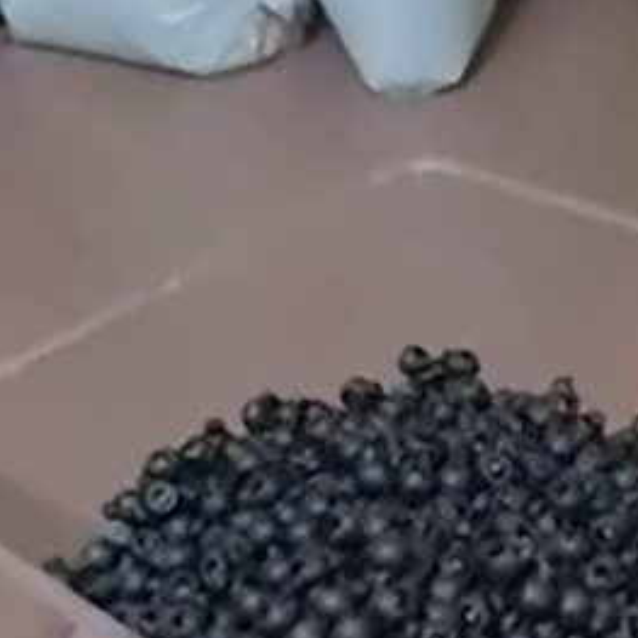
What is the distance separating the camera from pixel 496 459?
617 millimetres

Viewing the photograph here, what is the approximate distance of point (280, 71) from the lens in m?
2.847

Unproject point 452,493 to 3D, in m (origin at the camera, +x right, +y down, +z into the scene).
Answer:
(0.051, 0.067, 0.586)

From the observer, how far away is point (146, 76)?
2834mm

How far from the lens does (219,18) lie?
9.153 ft

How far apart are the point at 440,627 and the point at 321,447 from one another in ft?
0.497

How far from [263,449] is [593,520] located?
141mm

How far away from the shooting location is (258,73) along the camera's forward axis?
2844 mm

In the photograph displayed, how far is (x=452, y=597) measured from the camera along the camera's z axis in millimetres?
517

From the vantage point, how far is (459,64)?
2.753 metres

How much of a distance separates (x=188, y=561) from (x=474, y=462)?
12.1 centimetres

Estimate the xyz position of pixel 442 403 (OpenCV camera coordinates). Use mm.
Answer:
(54, 37, 663)

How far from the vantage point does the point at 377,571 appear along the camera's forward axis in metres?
0.511

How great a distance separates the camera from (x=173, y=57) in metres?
2.799

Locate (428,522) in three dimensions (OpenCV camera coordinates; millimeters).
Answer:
(40, 75, 559)
